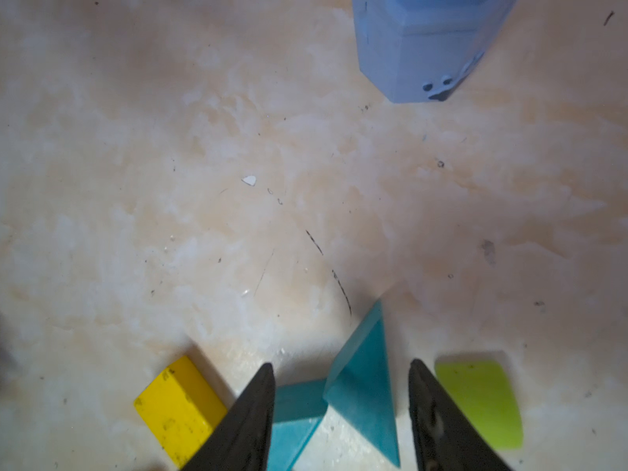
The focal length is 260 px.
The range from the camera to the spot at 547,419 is 0.116 metres.
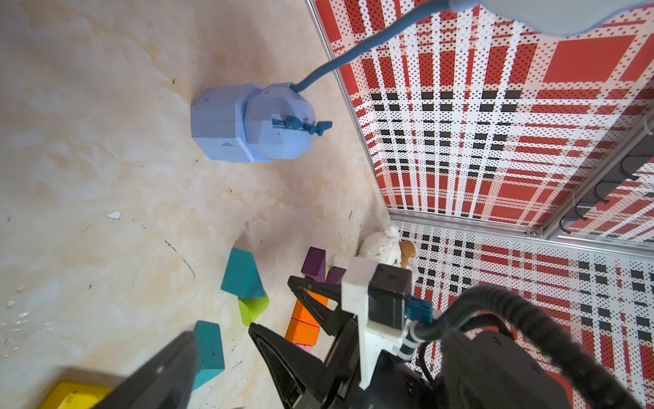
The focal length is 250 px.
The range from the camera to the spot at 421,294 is 0.845 metres.
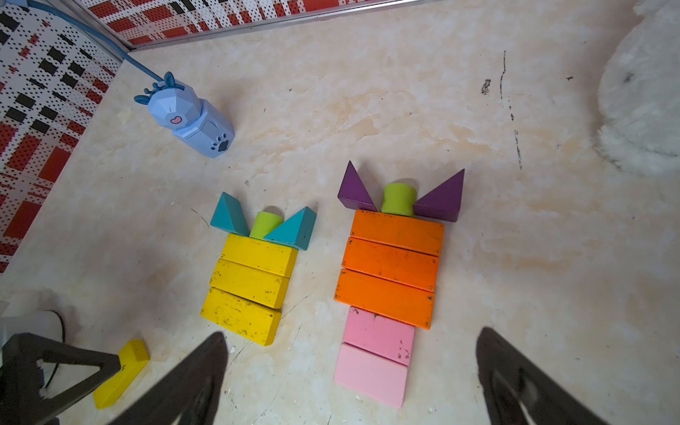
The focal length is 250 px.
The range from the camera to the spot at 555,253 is 0.215 metres.
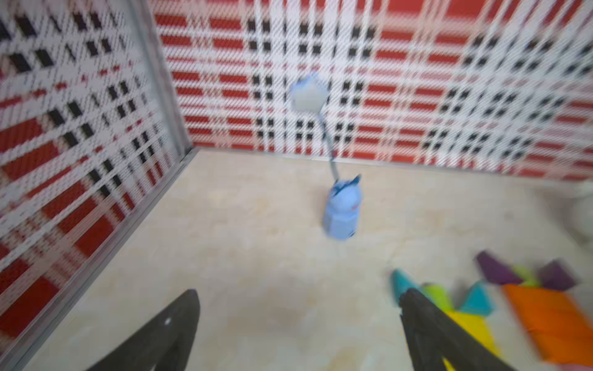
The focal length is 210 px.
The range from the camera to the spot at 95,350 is 0.244 metres.
